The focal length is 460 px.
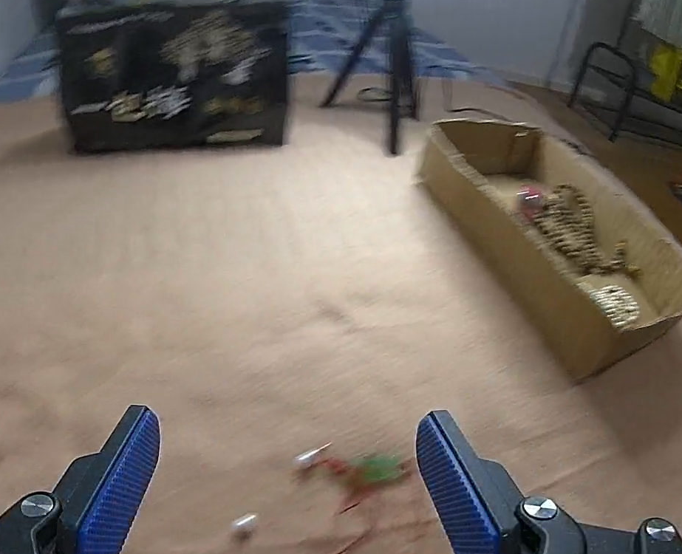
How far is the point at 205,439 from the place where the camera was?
222mm

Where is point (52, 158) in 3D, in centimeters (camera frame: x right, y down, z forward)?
(-28.9, -12.6, 38.6)

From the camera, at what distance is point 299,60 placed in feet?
2.33

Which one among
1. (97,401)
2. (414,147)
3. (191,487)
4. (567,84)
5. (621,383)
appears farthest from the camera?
(567,84)

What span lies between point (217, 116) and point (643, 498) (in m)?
0.48

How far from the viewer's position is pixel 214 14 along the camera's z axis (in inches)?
14.08

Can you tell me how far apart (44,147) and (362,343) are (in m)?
0.39

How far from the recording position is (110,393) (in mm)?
228

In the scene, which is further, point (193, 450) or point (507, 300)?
point (507, 300)

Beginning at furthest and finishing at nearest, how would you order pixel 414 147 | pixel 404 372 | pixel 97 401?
pixel 414 147 > pixel 404 372 > pixel 97 401

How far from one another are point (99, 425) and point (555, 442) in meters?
0.27

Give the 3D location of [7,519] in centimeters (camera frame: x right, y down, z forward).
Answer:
(-5.9, 4.4, 5.7)

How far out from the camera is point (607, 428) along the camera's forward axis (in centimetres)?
26.5

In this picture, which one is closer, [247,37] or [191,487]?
[191,487]

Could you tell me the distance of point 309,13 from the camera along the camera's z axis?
1040mm

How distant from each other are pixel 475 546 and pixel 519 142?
464mm

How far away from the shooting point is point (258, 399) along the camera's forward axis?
0.24 metres

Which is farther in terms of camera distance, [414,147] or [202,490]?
[414,147]

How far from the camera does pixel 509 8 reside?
170.9 centimetres

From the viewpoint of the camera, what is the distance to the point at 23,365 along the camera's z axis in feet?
0.74

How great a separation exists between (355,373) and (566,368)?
15.6cm

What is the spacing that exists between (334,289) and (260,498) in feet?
0.50

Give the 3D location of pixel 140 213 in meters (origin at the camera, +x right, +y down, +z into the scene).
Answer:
(-0.162, -0.054, 0.343)
